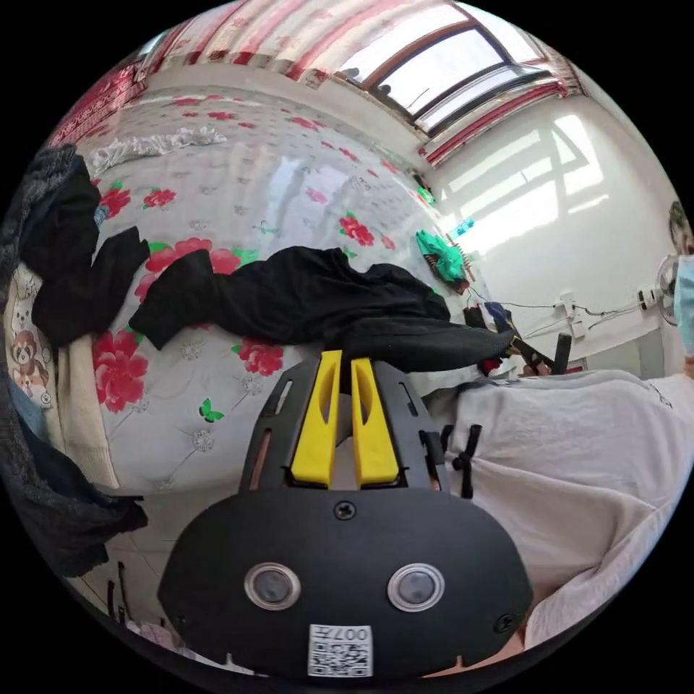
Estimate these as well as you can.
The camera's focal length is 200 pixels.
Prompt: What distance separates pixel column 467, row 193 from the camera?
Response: 1.353 meters

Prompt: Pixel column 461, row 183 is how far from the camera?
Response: 1.365 meters

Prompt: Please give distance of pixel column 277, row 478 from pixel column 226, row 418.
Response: 0.296 meters

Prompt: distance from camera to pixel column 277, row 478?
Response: 0.057 meters

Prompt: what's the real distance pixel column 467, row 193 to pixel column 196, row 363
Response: 2.292 meters

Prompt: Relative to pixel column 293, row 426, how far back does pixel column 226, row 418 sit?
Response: 0.211 meters

